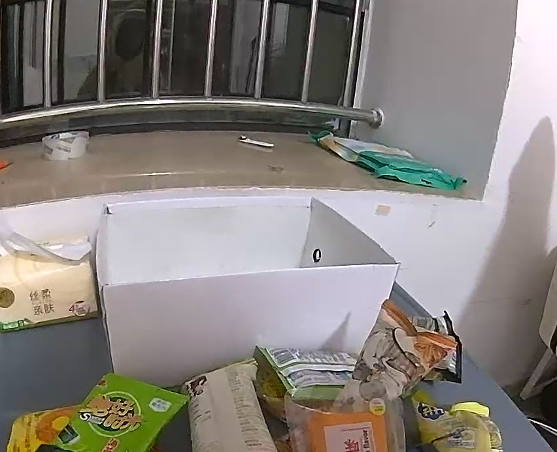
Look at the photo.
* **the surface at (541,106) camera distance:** 76.4 cm.
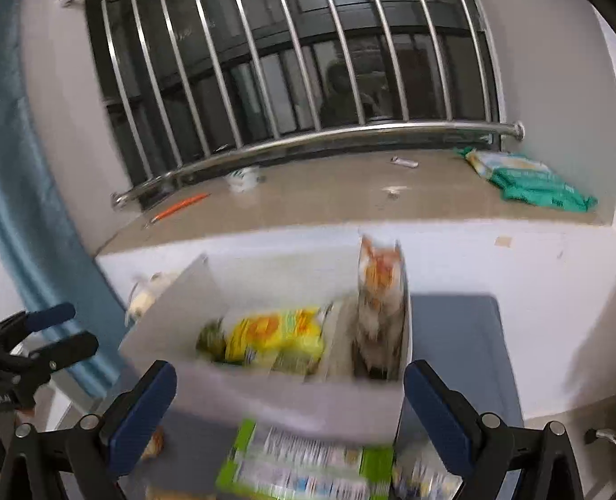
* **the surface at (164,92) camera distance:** 76.5 cm.
